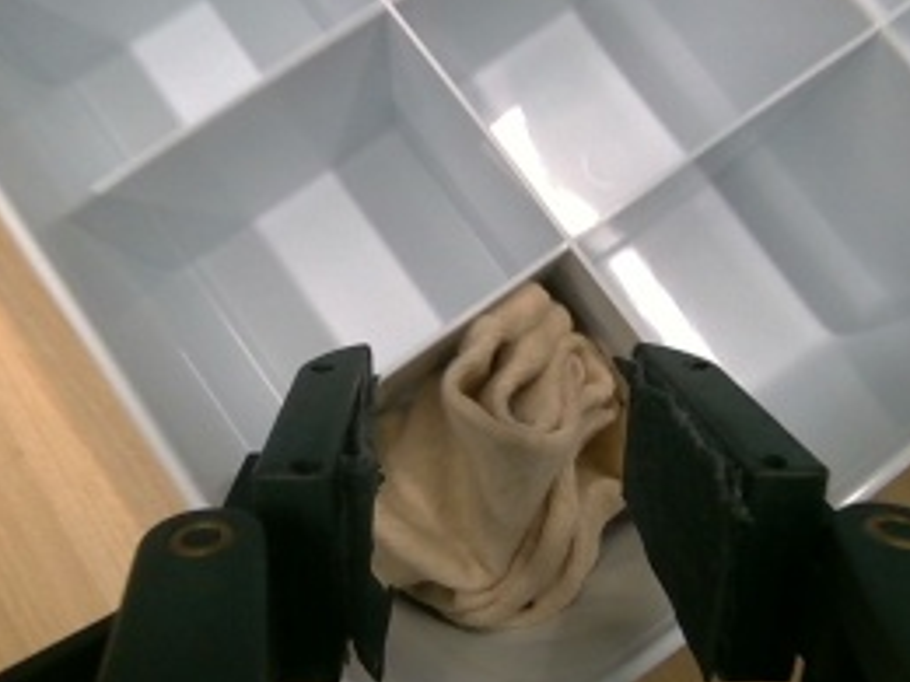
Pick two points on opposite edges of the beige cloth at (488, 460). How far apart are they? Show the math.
Real span ≈ 4.8 cm
Edges: (420, 392), (593, 565)
Span in pixels = sqrt((593 - 420)^2 + (565 - 392)^2) = 245 px
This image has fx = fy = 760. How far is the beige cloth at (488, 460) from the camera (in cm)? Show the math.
Distance from the camera = focal length * real span / span in pixels = 760 * 4.8 / 245 = 14.9 cm
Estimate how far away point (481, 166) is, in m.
0.164
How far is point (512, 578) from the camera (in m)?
0.145
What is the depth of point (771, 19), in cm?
17.7
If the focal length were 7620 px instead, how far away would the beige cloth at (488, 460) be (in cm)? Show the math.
Distance from the camera = focal length * real span / span in pixels = 7620 * 4.8 / 245 = 149.3 cm
